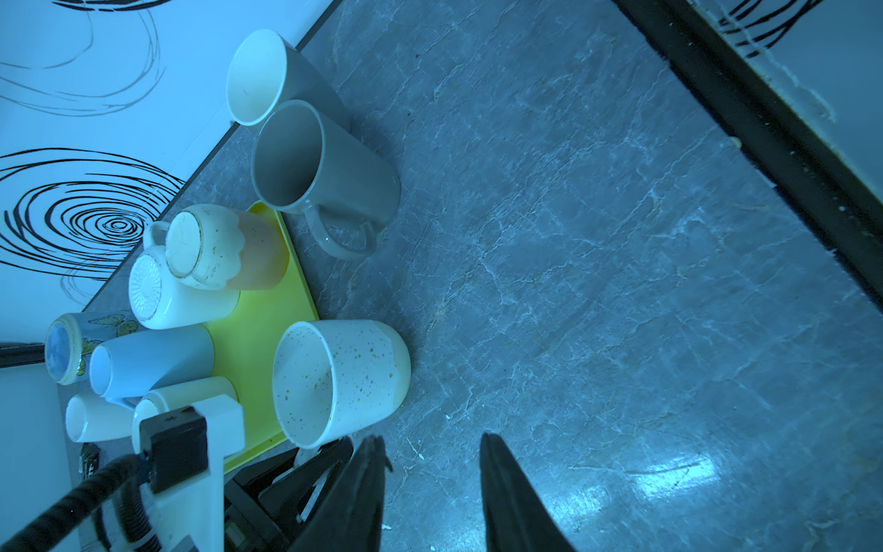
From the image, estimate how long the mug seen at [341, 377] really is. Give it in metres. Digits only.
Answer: 0.119
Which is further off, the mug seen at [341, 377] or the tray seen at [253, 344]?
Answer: tray
